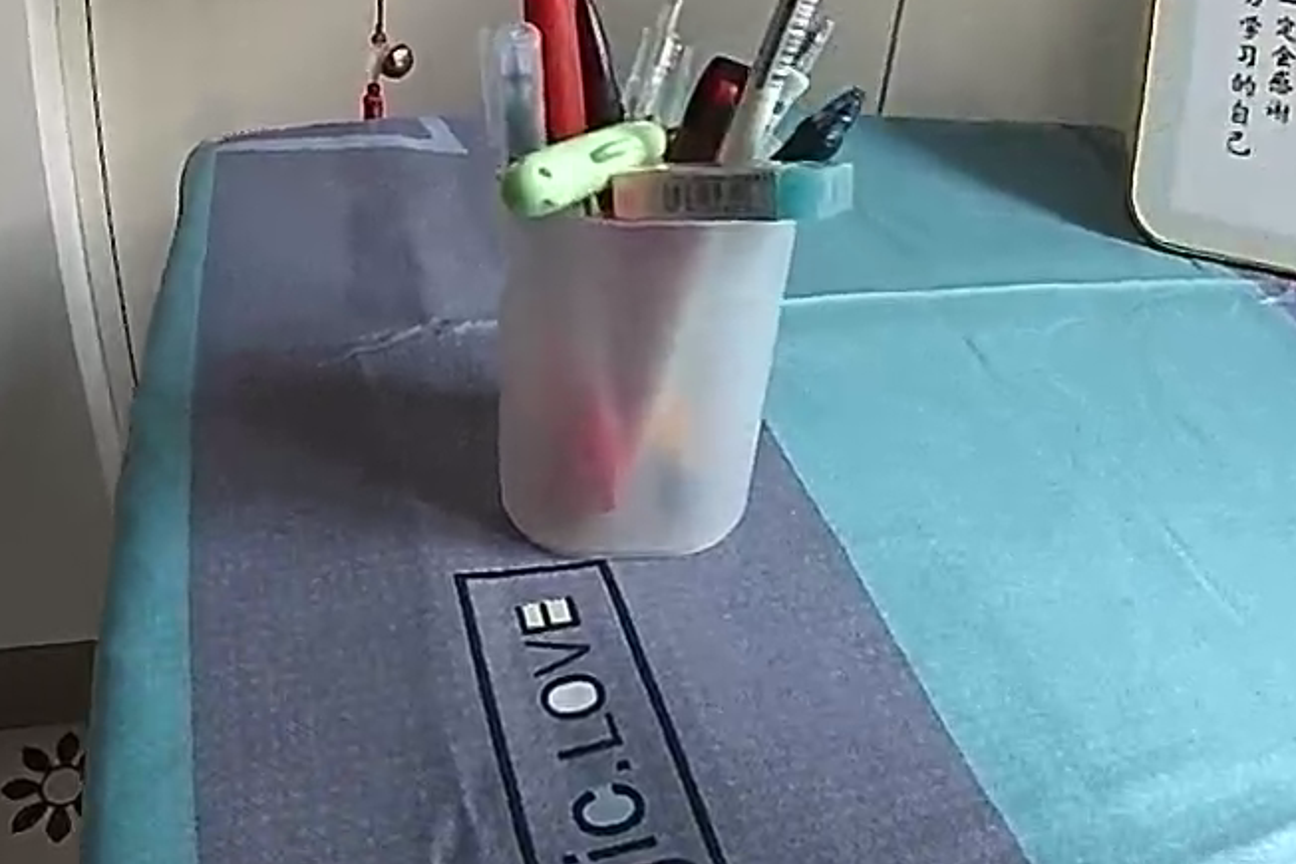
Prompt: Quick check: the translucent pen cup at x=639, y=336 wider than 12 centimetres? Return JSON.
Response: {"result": false}

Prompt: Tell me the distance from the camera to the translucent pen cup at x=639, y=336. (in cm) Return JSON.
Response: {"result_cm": 26.1}

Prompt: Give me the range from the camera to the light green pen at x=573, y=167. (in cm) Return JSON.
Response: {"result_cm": 23.5}

